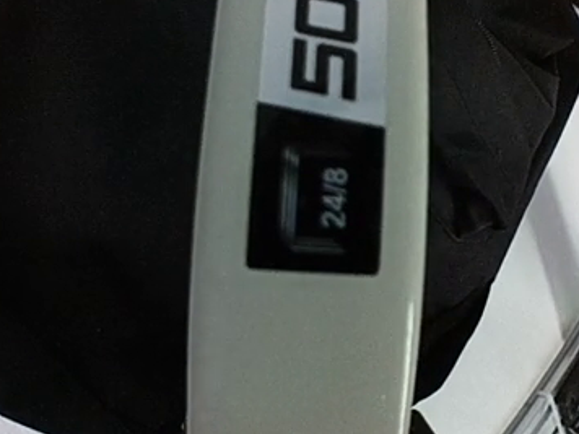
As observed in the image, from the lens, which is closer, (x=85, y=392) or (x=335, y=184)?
(x=335, y=184)

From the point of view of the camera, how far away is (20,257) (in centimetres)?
19.5

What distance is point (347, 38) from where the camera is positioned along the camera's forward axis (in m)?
0.063

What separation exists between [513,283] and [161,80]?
0.359 m

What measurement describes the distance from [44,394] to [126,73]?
0.123 m

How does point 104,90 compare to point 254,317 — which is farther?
point 104,90

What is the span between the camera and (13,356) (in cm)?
17.5

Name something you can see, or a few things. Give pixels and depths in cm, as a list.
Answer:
- long pale grey plastic stapler (306, 260): 6.2 cm

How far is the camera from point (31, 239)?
19.9cm

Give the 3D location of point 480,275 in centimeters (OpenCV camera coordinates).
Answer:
(9.8, 3.2, 27.5)

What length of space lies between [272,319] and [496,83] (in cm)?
20.9

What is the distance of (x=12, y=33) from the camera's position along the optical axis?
0.604ft

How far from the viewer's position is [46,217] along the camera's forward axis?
0.663 ft

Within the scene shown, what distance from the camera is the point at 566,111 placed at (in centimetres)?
32.0

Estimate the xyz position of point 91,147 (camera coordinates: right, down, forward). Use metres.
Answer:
(-0.077, -0.026, 0.206)

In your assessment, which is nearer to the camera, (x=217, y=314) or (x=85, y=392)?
(x=217, y=314)

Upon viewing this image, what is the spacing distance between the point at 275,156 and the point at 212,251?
0.013 meters

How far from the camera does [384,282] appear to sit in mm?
62
